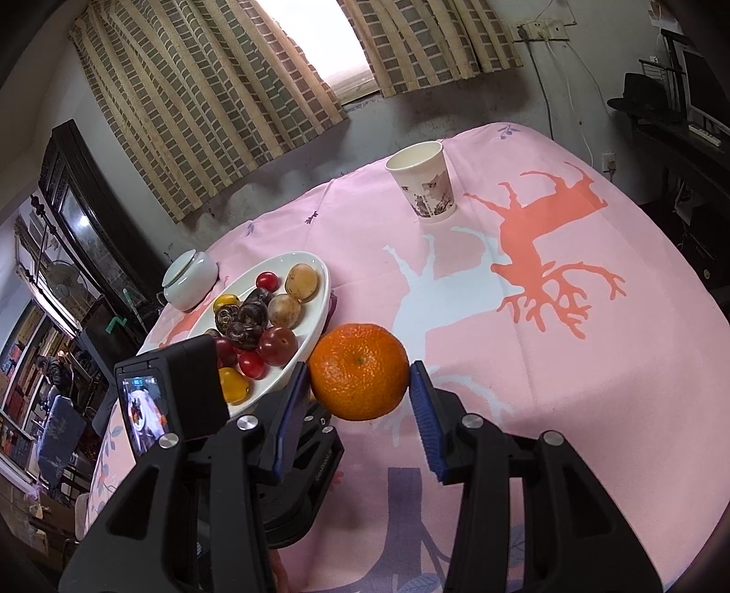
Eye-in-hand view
Scanned at equal distance, which of the white jar or the big orange at (358,365) would fill fewer pixels of a time-of-flight sensor's image?
Answer:
the big orange
If the white jar were pushed straight toward the paper cup, which way would it move from the camera's view, right or left?
Answer:
right
In the camera image, the white jar is present on which side of the paper cup: right or left?
Answer:
left
If a flash went off at the camera, which object would its light reach first, the big orange at (358,365) or the paper cup?
Answer:
the big orange
Suppose a laser rangefinder on the camera measures both. Which reflection returns later, the white jar or the big orange at (358,365)?
Answer:
the white jar
